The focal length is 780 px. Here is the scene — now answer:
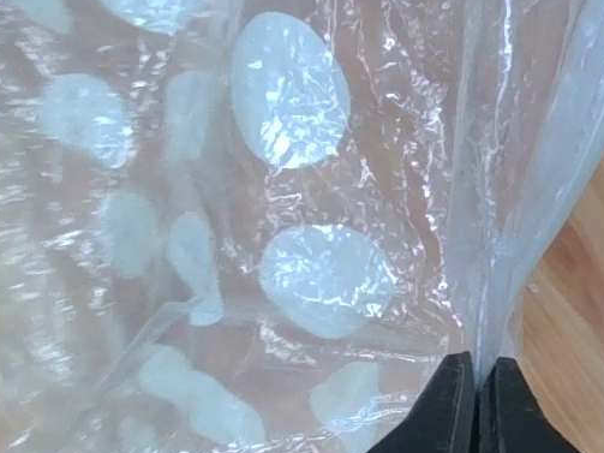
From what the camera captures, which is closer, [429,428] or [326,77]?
[429,428]

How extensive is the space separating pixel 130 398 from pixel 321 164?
0.376 ft

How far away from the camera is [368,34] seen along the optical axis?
0.246 meters

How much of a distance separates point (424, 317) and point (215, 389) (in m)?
0.081

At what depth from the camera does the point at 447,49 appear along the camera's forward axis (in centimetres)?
23.9

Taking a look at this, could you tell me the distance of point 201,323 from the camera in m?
0.283

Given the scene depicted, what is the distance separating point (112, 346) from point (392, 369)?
0.341 feet

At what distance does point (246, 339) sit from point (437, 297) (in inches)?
2.73

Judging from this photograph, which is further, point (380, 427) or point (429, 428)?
point (380, 427)

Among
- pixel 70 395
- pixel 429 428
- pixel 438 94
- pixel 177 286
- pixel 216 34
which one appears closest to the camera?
pixel 429 428

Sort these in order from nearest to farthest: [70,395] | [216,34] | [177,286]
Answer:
[216,34]
[177,286]
[70,395]

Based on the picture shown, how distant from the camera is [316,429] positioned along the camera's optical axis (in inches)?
10.91

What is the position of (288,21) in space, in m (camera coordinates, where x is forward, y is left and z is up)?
(0.255, 0.003, 0.064)

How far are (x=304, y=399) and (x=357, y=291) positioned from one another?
4.6cm

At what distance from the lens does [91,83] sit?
0.283 meters

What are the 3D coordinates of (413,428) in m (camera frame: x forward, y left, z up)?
(0.103, -0.015, -0.027)

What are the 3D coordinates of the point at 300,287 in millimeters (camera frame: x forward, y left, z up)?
(267, -1, -21)

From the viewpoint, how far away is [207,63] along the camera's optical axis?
26.8 centimetres

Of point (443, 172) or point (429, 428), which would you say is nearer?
point (429, 428)

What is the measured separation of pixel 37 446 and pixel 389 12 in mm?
208

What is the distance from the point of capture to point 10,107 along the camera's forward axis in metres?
0.293

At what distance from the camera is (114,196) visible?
0.288 metres

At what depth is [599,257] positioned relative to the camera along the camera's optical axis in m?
0.244
